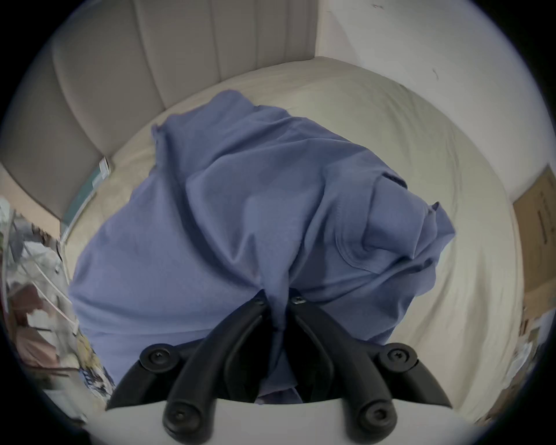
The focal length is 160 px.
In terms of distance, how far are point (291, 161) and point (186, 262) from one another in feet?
0.417

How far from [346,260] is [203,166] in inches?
6.37

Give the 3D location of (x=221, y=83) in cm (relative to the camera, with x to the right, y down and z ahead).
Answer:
(-14.4, -35.4, 30.3)

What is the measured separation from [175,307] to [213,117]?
0.231m

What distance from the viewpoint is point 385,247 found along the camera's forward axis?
9.9cm

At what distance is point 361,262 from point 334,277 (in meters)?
0.022

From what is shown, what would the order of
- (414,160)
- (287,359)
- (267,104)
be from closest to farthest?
(287,359) < (414,160) < (267,104)

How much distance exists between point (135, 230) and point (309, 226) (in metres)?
0.168

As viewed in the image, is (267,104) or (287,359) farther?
(267,104)

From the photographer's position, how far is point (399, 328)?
0.309ft

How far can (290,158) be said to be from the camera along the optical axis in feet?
0.490

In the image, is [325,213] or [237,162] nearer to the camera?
[325,213]

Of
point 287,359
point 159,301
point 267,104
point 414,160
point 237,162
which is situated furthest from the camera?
point 267,104

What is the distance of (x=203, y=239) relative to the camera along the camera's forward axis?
127mm

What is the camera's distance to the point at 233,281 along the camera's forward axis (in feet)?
0.366

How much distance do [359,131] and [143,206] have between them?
287 mm

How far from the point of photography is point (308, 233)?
10.9 cm

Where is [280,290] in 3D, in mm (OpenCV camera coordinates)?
(1, 42, 98)

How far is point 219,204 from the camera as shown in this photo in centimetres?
13.3

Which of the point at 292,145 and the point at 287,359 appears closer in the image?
the point at 287,359

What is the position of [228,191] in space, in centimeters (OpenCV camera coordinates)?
(-4.3, -2.7, 13.7)

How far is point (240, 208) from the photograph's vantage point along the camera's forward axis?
134mm

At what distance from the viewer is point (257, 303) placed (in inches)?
3.41
